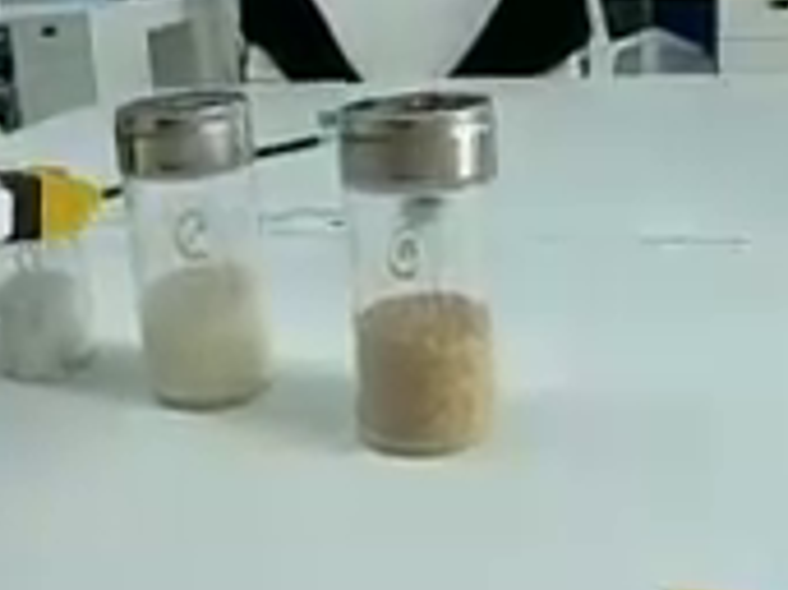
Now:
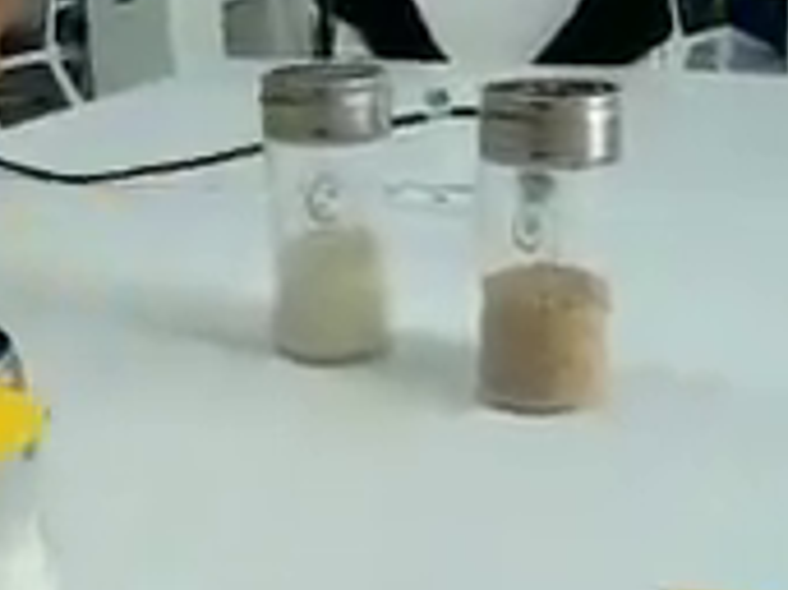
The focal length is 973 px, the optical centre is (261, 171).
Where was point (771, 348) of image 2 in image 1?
[684, 366]
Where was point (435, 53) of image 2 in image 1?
[347, 72]
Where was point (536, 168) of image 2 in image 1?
[416, 190]
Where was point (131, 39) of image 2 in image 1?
[55, 72]
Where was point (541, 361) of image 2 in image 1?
[419, 404]
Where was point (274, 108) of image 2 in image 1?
[128, 143]
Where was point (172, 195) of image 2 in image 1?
hidden
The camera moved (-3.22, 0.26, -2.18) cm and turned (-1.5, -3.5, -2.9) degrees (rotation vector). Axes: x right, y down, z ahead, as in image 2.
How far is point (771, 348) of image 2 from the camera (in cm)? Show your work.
In image 1: (684, 366)
Lens distortion: too large to triangulate
Depth ~ 38.5 cm
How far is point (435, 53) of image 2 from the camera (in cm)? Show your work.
In image 1: (347, 72)
Lens distortion: small
Corrected for the turn = (347, 72) rotated by (1.5, 3.5, 2.9) degrees = (413, 51)
Disparity in x = 413 - 435 = -22 px
Pixels from centre = 413 - 261 = 152 px
Depth = (focal length * move right - pixels from centre * move ahead) / disparity = (973 * (-3.22) - 152 * (-2.18)) / (-22) = (-3133.06 - (-331.36)) / (-22) = -2801.7 / (-22) = 127.3 cm
